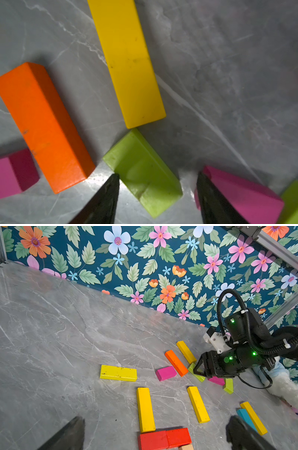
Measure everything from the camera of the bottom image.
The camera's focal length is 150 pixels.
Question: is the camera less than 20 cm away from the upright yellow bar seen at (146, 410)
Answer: No.

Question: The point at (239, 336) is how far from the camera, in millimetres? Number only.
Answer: 329

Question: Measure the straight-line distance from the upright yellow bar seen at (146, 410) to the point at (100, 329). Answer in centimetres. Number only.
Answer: 26.1

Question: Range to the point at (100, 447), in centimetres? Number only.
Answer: 27.3

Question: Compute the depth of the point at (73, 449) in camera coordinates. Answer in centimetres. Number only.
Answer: 8.3

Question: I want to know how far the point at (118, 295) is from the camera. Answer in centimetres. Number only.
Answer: 64.3

